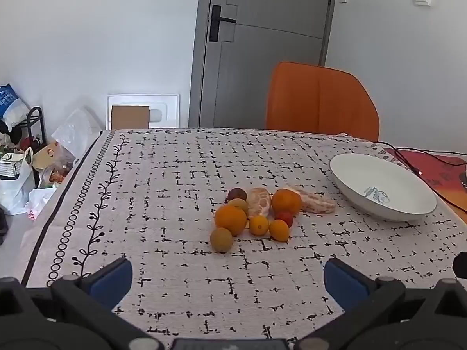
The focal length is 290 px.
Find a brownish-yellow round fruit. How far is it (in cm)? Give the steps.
Position in the image: (220, 236)
Endpoints: (212, 231), (230, 248)
Apparent size = sqrt((230 - 212)^2 + (248 - 231)^2) = 25 px
Physical size ≈ 2.7 cm
Distance = focal length * physical size / apparent size = 290 * 2.7 / 25 = 31.3 cm
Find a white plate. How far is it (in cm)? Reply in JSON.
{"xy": [379, 187], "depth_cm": 49.3}
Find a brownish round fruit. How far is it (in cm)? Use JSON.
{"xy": [237, 192], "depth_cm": 39.6}
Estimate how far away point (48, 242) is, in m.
0.29
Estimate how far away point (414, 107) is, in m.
1.09
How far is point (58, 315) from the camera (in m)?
0.08
